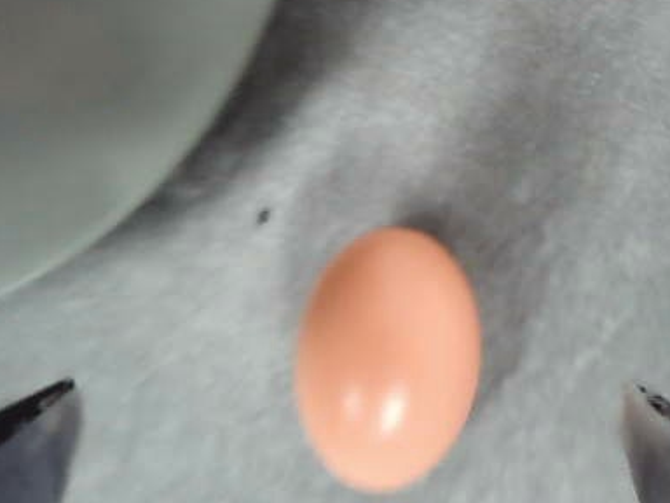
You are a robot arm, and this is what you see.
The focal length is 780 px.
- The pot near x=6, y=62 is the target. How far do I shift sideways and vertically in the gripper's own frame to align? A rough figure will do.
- 6 centimeters to the left / 6 centimeters up.
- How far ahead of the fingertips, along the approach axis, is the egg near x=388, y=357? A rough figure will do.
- 3 centimeters.
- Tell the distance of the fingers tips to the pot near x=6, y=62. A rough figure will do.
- 8 centimeters.
